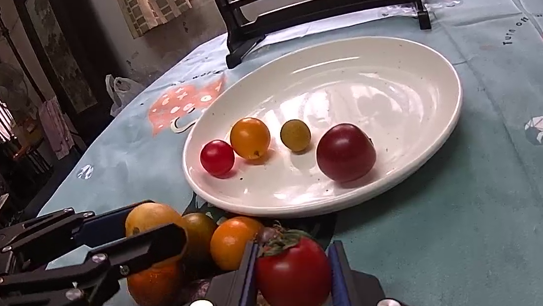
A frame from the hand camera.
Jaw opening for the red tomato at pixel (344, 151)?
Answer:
~3.8 cm
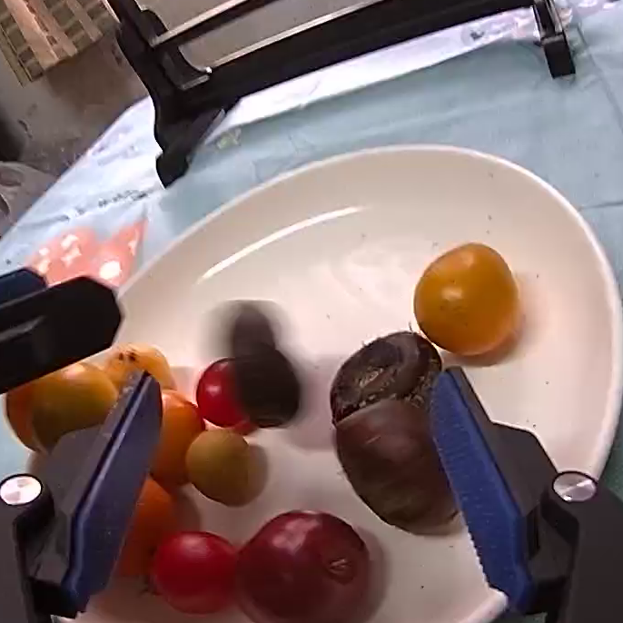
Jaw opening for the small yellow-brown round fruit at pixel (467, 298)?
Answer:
~3.6 cm
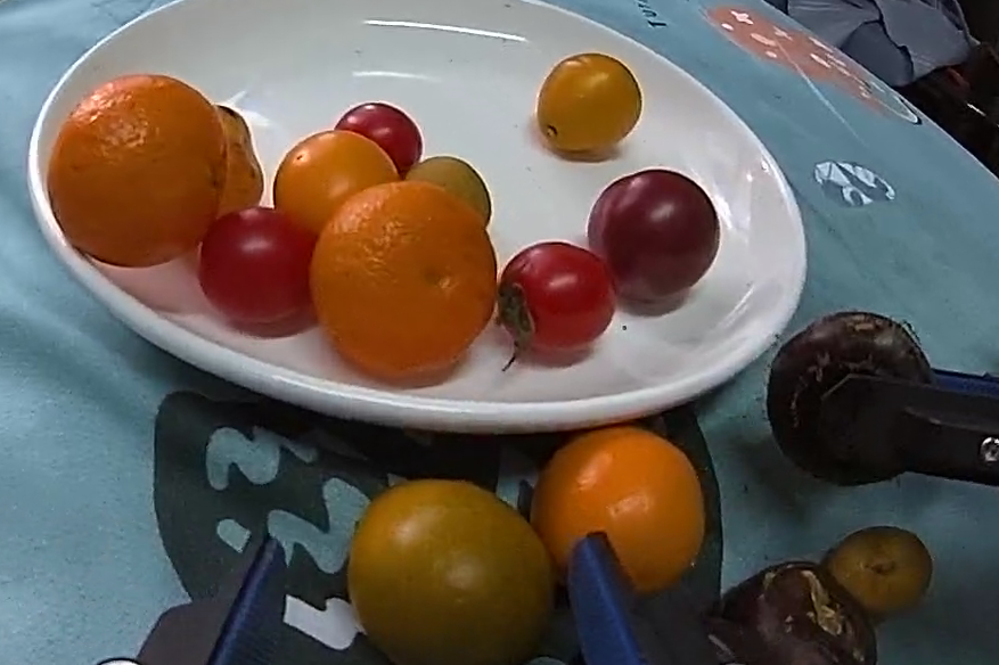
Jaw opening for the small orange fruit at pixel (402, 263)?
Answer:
~4.3 cm
